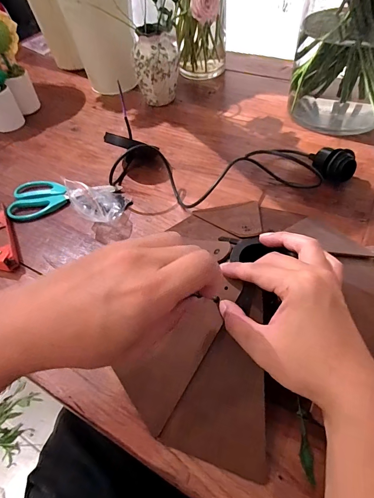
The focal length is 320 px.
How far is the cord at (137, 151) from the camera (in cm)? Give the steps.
Edges: (121, 105), (354, 174)
Real size ≈ 40.5 cm
Size in pixels = √((354 - 121)² + (174 - 105)²) = 243 px
Distance = focal length × real size / size in pixels = 320 × 40.5 / 243 = 53.3 cm
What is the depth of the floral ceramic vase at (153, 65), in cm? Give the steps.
Edges: (155, 23), (155, 106)
Real size ≈ 17.8 cm
Size in pixels = 106 - 23 = 83 px
Distance = focal length × real size / size in pixels = 320 × 17.8 / 83 = 68.6 cm
